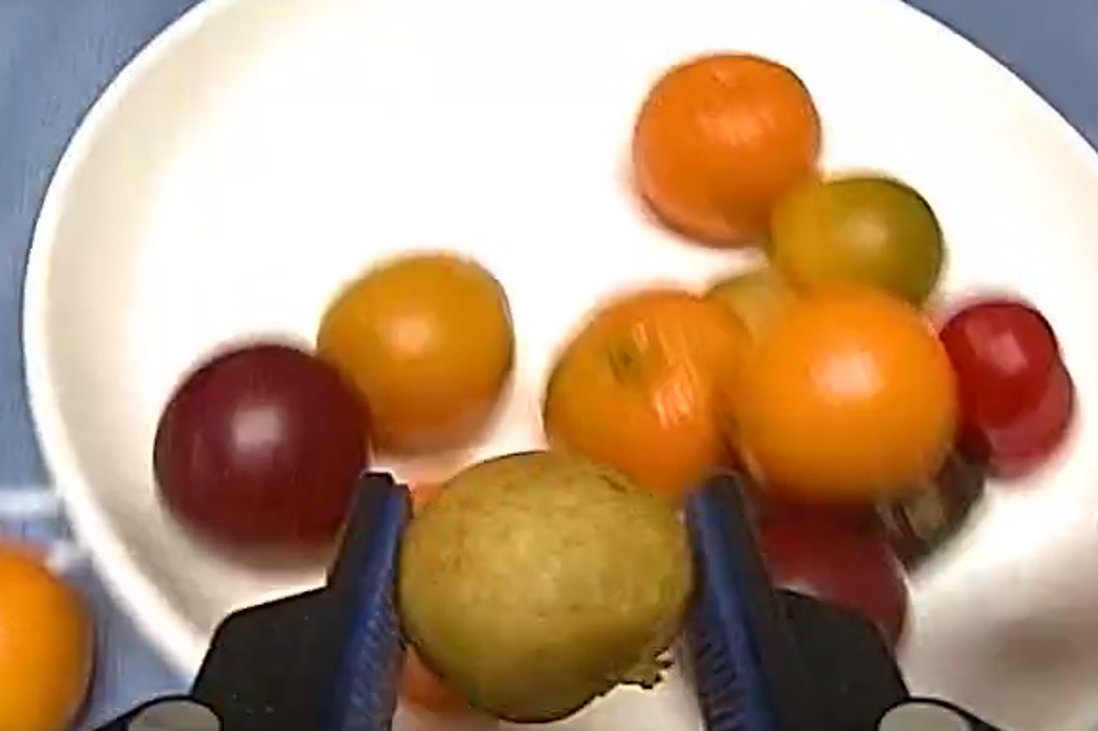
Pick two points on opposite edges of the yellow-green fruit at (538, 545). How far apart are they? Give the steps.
Actual size: about 2.6 cm
Endpoints: (520, 452), (572, 715)
Apparent size = sqrt((572 - 520)^2 + (715 - 452)^2) = 268 px
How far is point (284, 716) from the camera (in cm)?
8.3
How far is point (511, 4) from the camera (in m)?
0.32
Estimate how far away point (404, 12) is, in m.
0.31
